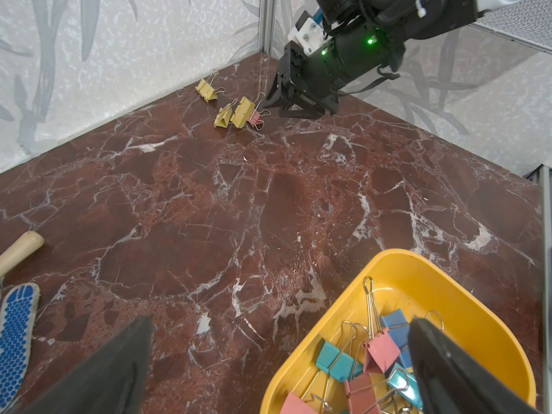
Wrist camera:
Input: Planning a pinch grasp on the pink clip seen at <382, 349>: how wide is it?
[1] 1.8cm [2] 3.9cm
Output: [2] 3.9cm
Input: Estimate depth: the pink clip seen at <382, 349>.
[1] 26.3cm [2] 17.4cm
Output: [1] 26.3cm
